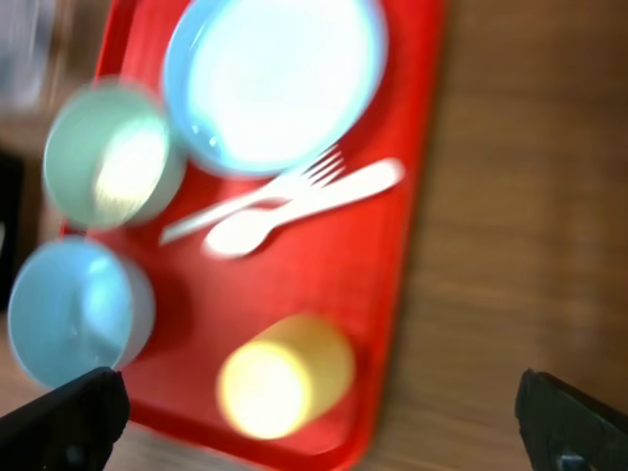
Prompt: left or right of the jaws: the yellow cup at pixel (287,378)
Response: left

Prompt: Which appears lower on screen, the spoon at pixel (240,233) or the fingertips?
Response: the fingertips

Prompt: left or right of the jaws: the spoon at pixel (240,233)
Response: left

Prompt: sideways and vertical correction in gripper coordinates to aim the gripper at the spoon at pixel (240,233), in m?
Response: 0.066 m to the left / 0.068 m down

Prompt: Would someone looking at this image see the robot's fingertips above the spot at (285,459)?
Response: yes

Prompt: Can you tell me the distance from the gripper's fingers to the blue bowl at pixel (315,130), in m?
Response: 0.271 m

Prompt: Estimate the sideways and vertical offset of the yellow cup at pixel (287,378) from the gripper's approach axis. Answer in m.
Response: 0.020 m to the left / 0.101 m down

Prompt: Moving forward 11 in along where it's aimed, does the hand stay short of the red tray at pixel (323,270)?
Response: no

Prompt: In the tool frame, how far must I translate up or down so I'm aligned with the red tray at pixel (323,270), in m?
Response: 0.089 m down

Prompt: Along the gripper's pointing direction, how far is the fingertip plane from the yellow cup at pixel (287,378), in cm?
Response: 11.1 cm

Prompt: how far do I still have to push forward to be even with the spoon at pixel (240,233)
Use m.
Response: 0.235 m

